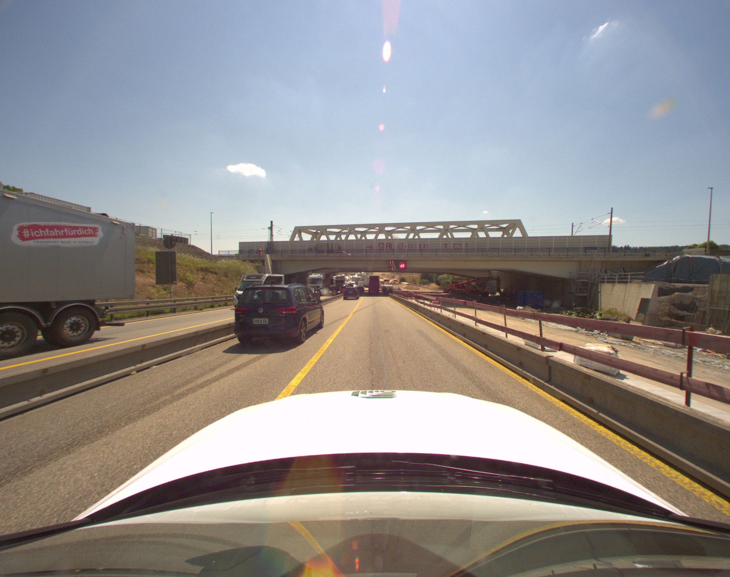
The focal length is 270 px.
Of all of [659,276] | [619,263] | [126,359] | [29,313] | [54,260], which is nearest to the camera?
[126,359]

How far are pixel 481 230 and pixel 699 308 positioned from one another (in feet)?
137

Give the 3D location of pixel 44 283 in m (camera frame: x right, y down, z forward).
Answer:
(-7.96, -0.09, 6.67)

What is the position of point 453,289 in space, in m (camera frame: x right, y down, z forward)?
(21.11, 0.72, 69.68)

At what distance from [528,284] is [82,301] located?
5996 centimetres

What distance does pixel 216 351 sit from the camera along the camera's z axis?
675 cm

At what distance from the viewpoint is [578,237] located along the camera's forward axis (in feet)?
165

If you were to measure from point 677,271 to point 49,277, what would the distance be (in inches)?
2182

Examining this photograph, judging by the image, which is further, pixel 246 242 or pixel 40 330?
pixel 246 242

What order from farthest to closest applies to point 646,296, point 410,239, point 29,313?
point 410,239
point 646,296
point 29,313

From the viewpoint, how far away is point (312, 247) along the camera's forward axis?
62.9 metres

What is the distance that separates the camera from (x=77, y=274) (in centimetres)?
740

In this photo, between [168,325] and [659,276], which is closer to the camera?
[168,325]

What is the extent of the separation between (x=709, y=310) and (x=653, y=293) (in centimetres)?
377

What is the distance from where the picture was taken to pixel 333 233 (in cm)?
7321

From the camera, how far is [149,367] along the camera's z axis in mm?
5258

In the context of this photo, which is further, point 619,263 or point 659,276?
point 619,263

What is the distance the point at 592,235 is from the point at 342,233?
53163 mm

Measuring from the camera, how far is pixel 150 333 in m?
9.57

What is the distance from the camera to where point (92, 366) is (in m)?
4.32

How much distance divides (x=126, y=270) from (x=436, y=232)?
64.1 metres

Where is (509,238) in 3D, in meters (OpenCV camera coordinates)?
(27.06, -9.30, 52.92)

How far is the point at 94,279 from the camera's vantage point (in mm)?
7741
